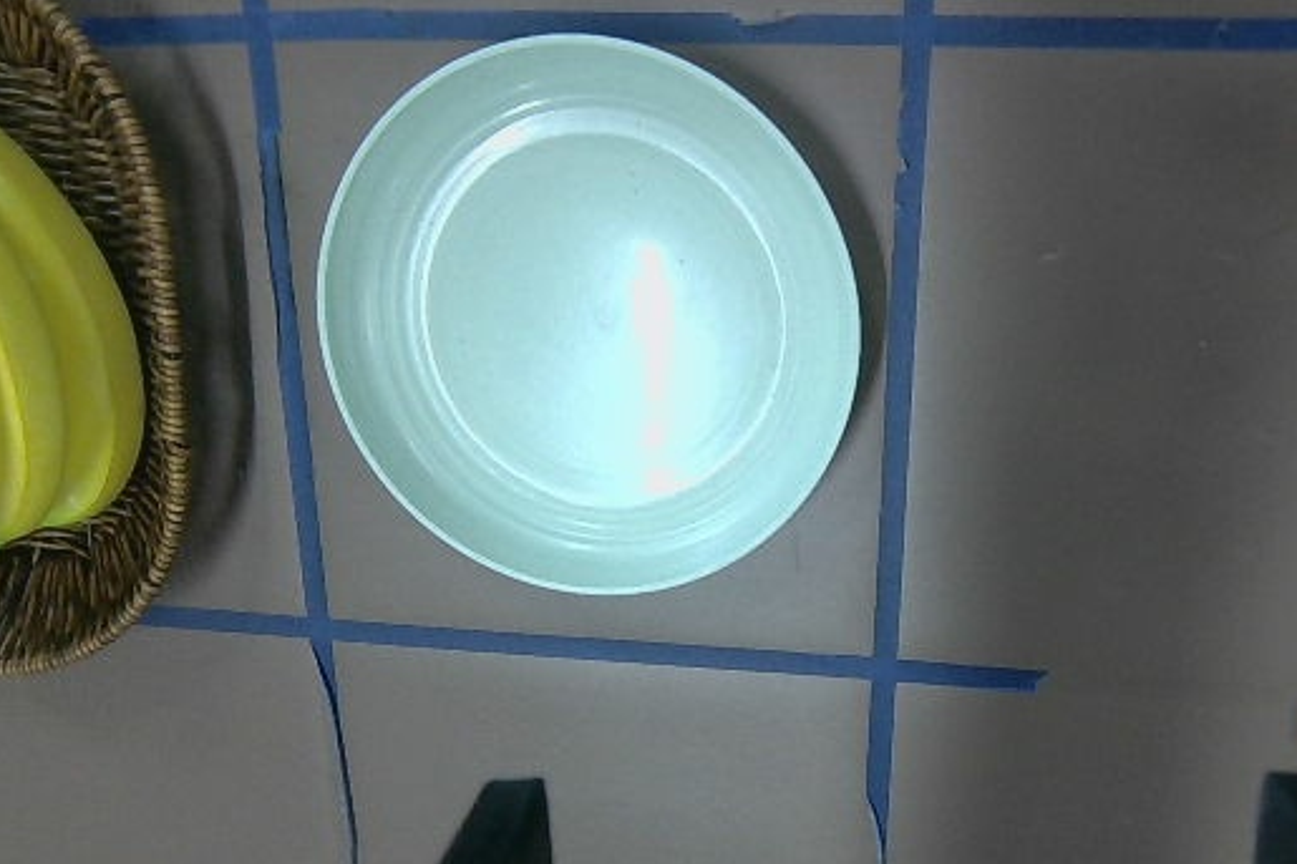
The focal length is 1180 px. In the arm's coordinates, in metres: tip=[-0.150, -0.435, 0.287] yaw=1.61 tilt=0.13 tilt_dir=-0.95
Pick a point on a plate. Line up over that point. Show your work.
Plate: at (590, 293)
Where the gripper would land: (946, 409)
Offset right in the image: about -0.129 m
Offset up in the image: about 0.044 m
Image right, in the arm's axes = (cos(yaw), sin(yaw)) = (cos(1.61), sin(1.61)) = (-0.039, 0.999)
Image up, in the arm's axes = (-sin(yaw), cos(yaw)) = (-0.999, -0.039)
Move = offset right * image right + offset up * image up = -0.129 * (-0.039, 0.999) + 0.044 * (-0.999, -0.039) = (-0.039, -0.131) m
Target = tip + move = (-0.150, -0.435) + (-0.039, -0.131) = (-0.189, -0.566) m
Distance to move = sqrt((-0.039)^2 + (-0.131)^2) = 0.137 m
Lined up already (within 0.02 m)? 0.137 >= 0.02, so no
